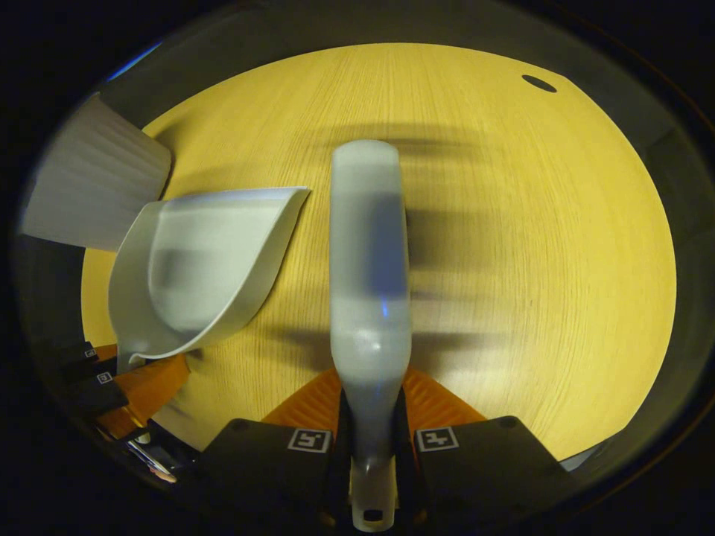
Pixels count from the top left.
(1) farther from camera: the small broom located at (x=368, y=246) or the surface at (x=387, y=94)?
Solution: The surface at (x=387, y=94).
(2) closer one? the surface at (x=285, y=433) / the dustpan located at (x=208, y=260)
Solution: The surface at (x=285, y=433).
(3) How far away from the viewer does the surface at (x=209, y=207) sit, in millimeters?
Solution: 191 mm.
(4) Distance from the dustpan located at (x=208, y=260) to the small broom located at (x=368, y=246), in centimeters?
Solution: 15.9 cm.
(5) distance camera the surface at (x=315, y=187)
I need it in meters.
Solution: 0.178 m.
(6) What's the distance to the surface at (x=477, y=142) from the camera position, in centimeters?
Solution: 15.7 cm.
